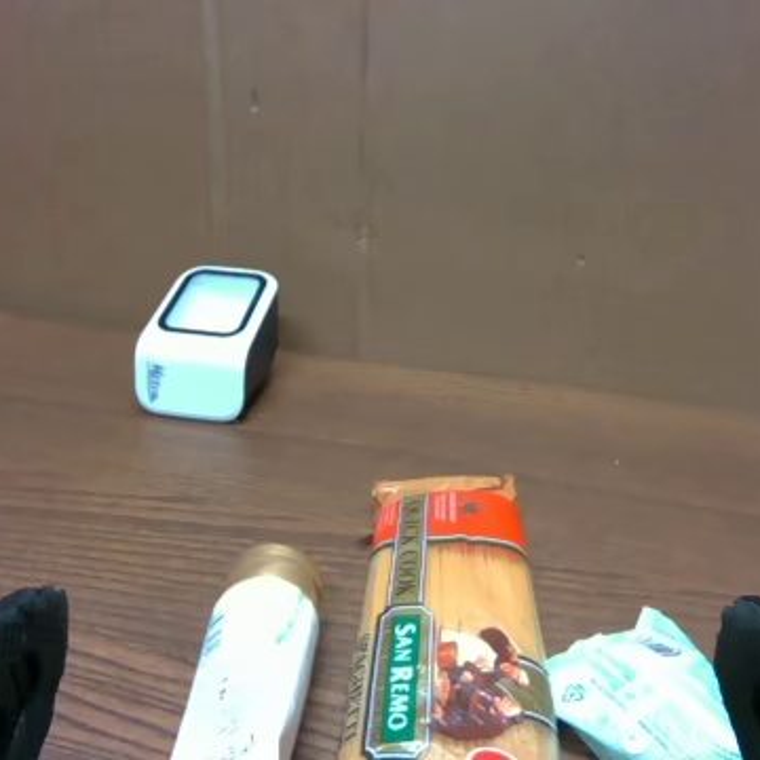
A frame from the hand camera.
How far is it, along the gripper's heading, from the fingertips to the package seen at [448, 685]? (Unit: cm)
12.0 cm
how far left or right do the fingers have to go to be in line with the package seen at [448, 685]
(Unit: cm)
2.1 cm to the right
